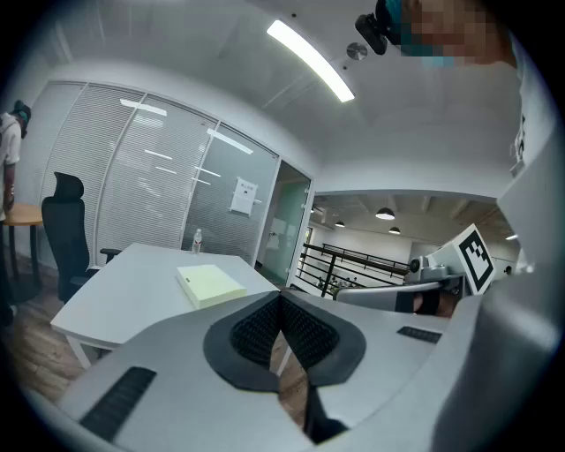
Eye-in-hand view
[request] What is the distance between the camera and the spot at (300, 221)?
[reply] 104.2 inches
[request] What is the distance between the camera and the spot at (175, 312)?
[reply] 13.9 inches
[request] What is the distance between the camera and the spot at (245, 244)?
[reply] 77.1 inches
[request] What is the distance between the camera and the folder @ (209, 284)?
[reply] 21.2 inches
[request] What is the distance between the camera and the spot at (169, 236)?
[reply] 50.9 inches
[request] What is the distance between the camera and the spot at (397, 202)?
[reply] 130.9 inches
